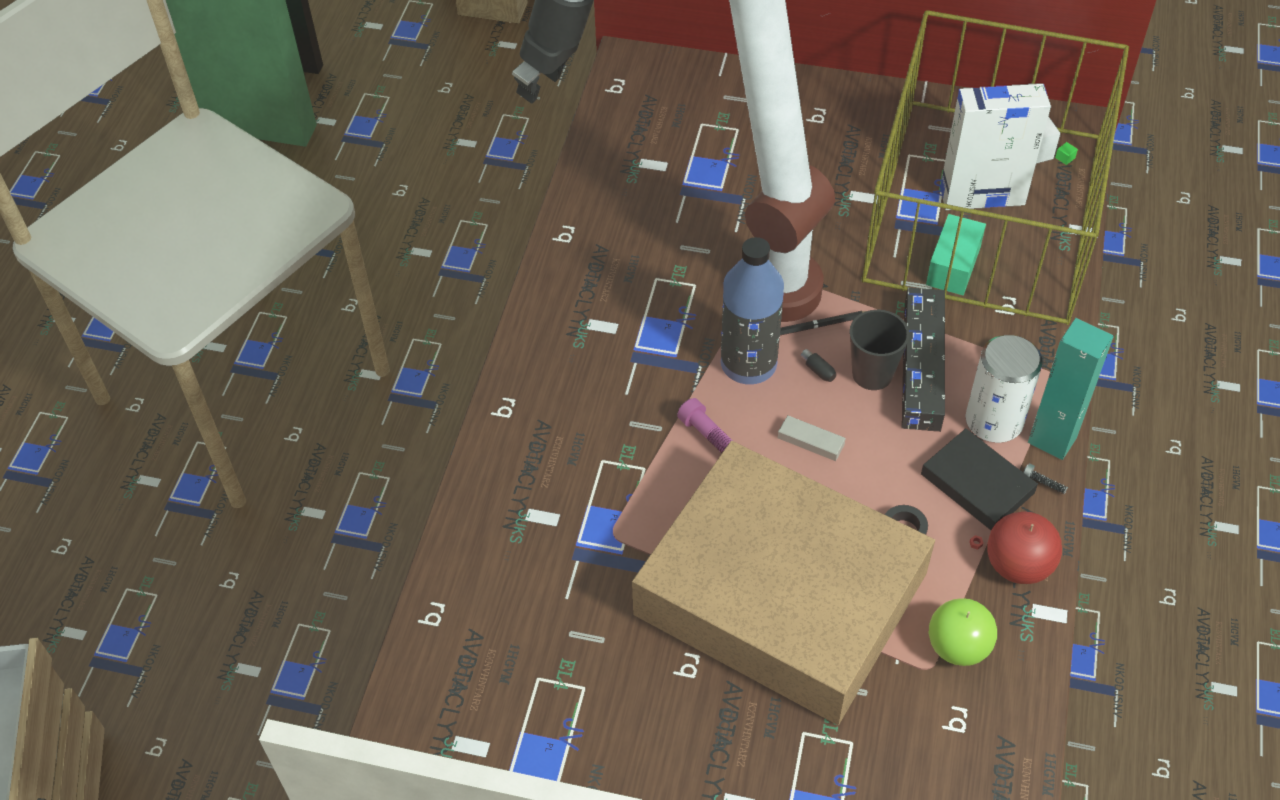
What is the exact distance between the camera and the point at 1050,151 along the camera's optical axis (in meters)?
2.041

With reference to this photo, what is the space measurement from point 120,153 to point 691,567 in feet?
7.442

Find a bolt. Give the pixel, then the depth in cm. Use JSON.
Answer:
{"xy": [703, 423], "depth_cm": 178.1}

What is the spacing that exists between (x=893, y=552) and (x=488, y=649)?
43.4 centimetres

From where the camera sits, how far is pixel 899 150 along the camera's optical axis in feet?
6.760

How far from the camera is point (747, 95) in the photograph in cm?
167.5

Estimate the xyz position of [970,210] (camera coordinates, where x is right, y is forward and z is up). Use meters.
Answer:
(0.376, 1.787, 0.215)

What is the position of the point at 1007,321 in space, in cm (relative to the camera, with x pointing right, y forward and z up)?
(44.3, 189.6, 9.5)

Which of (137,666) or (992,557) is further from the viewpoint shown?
(137,666)

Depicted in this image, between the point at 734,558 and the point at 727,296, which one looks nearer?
the point at 734,558

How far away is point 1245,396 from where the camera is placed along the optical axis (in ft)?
9.778

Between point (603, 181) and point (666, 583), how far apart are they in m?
0.649

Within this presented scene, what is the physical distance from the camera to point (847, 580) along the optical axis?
5.261 feet

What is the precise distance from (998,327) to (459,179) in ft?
5.636

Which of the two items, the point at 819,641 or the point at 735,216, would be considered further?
the point at 735,216

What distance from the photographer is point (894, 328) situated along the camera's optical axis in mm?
1810

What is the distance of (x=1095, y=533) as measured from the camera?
280.9 centimetres

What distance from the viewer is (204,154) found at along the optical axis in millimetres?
2763
